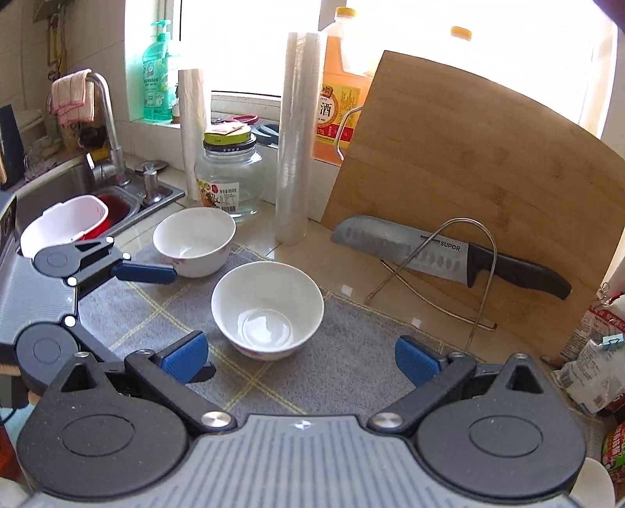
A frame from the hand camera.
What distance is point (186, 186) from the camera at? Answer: 54.4 centimeters.
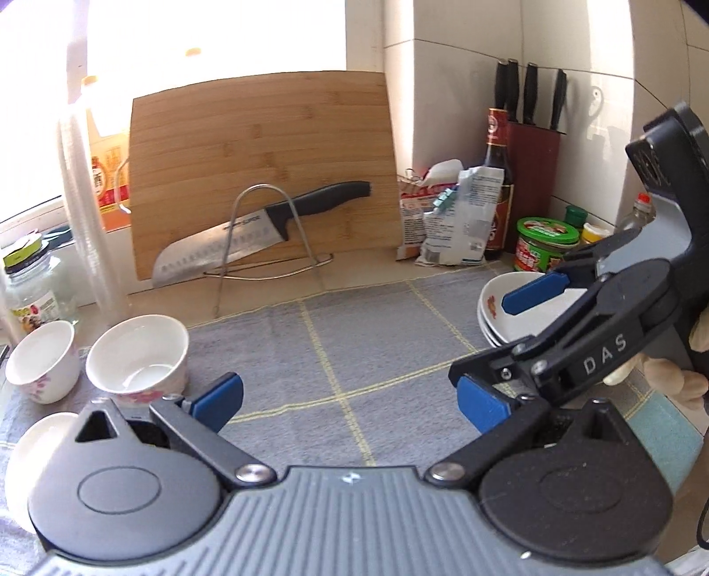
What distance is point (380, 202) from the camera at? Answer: 40.8 centimeters.
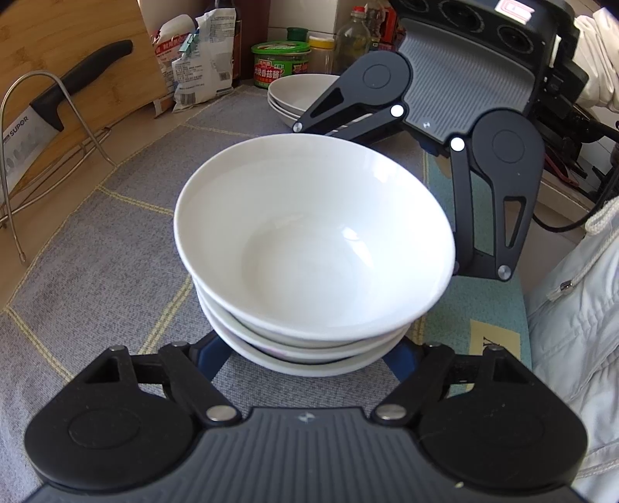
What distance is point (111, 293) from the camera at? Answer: 16.4 centimeters.
